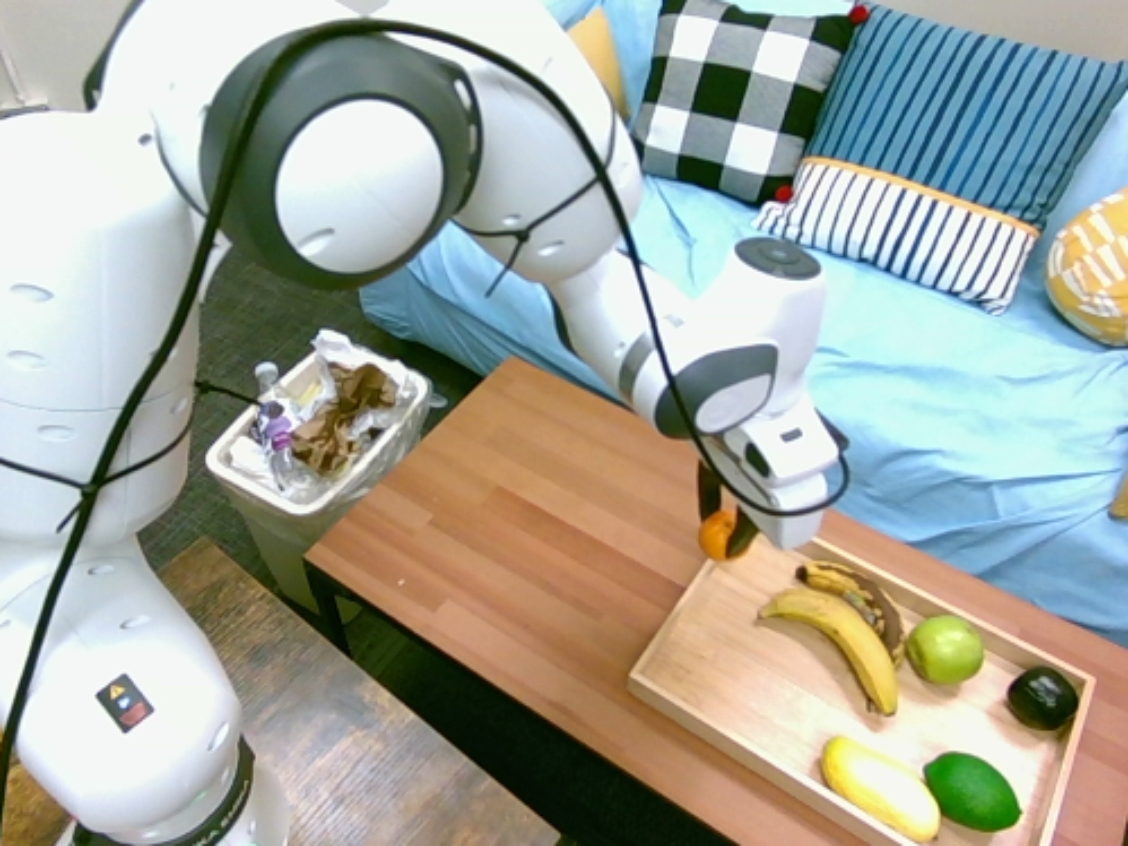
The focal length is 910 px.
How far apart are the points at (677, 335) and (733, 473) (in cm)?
21.4
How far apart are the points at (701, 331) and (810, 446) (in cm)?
16.3
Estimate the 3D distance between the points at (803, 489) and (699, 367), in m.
0.180
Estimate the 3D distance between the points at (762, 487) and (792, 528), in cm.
4.4
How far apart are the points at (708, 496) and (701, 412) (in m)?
0.266
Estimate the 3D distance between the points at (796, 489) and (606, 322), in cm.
22.2
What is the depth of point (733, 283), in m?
0.701
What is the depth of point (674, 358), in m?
0.689
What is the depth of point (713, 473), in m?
0.913
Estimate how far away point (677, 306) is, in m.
0.725
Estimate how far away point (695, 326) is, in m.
0.698
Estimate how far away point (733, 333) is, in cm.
69.2
